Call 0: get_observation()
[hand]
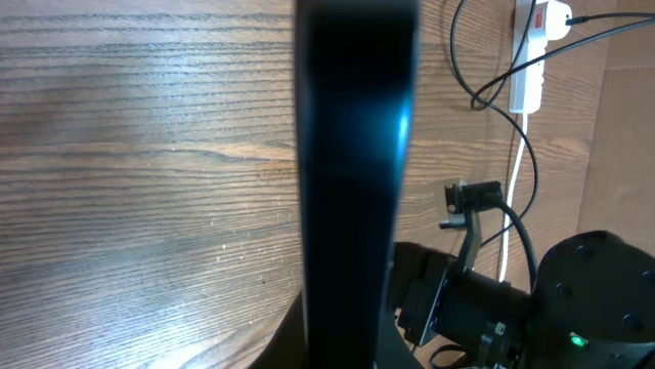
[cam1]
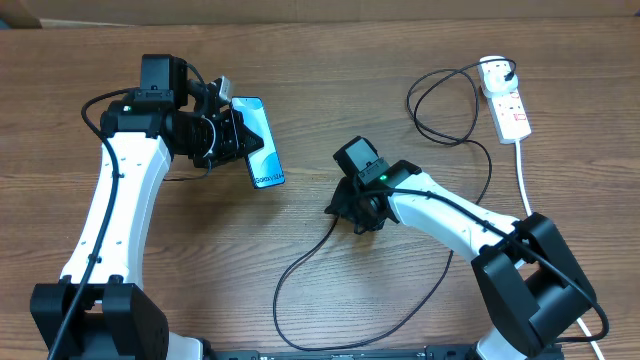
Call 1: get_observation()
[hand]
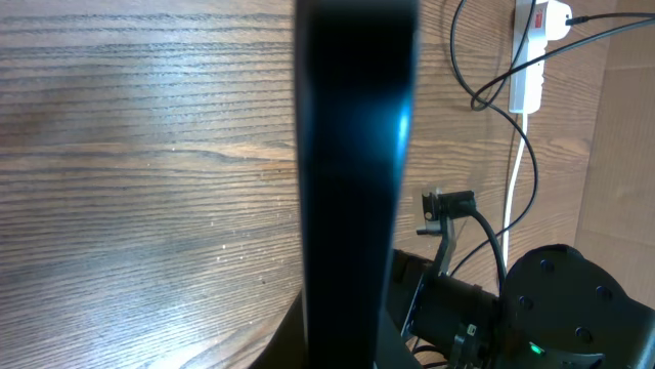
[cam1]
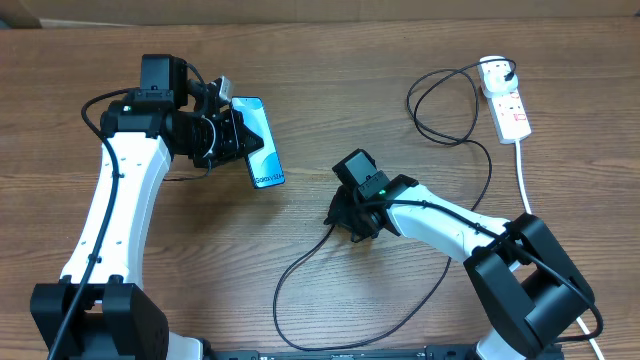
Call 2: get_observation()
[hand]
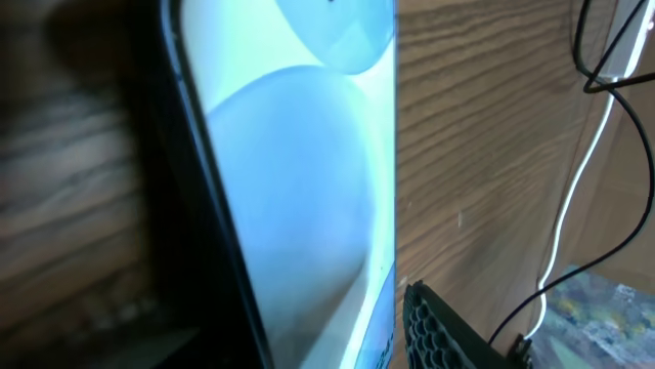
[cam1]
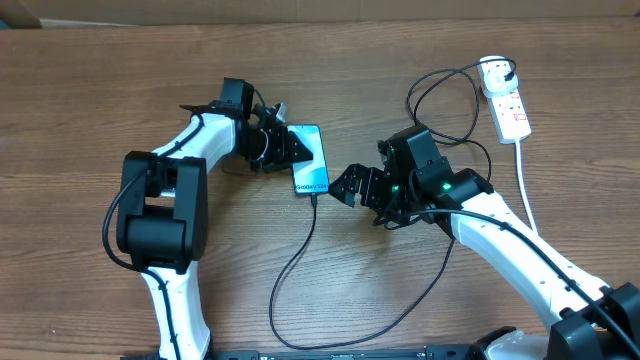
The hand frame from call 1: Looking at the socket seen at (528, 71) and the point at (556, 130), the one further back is the point at (556, 130).
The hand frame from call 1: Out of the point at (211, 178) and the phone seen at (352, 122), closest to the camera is the phone seen at (352, 122).
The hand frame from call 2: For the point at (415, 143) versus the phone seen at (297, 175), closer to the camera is the phone seen at (297, 175).
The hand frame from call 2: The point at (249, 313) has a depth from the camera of seven centimetres.
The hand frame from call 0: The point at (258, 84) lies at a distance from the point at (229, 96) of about three centimetres.
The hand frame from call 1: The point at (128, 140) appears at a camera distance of twenty-two centimetres.
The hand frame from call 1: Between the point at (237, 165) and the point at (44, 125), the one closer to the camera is the point at (44, 125).
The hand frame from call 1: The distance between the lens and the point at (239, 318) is twenty-nine centimetres.
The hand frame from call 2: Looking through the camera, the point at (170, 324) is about eight centimetres away.
